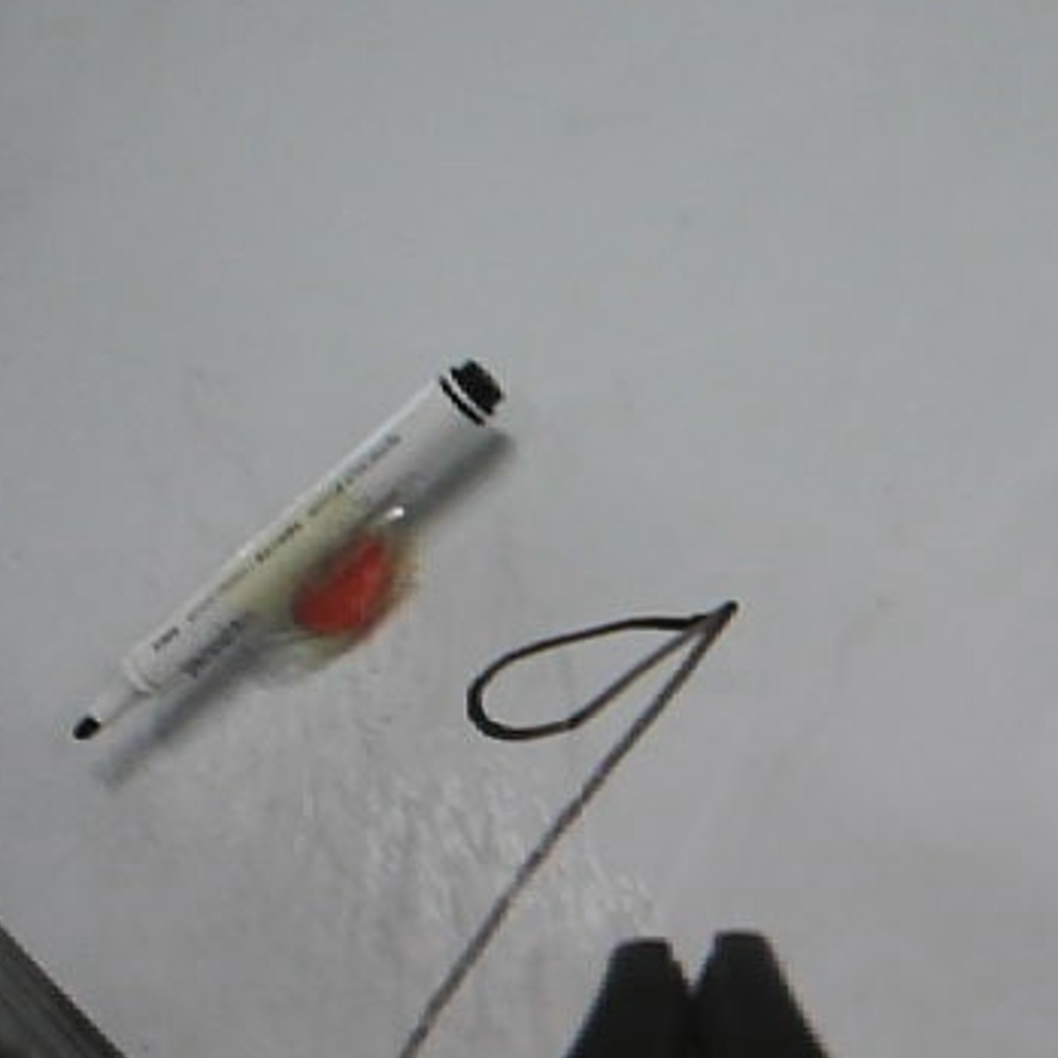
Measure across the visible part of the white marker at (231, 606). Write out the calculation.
True size ≈ 14.5 cm
Edge pixels: (76, 737), (496, 384)
Size in the image = √((496 − 76)² + (737 − 384)²) = 549 px
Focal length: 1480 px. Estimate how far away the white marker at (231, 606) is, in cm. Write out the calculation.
Distance from the camera = focal length × true size / size in the image = 1480 × 14.5 / 549 = 39.1 cm
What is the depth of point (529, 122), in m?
0.417
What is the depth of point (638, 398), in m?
0.365
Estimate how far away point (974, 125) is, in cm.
34.9
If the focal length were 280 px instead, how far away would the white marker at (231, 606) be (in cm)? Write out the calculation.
Distance from the camera = focal length × true size / size in the image = 280 × 14.5 / 549 = 7.4 cm
